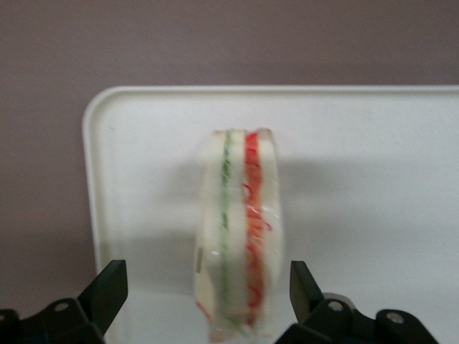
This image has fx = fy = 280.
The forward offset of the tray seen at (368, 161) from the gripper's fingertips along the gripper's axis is 8.4 centimetres.
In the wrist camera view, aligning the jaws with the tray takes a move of 13.1 centimetres right and 5.1 centimetres up.
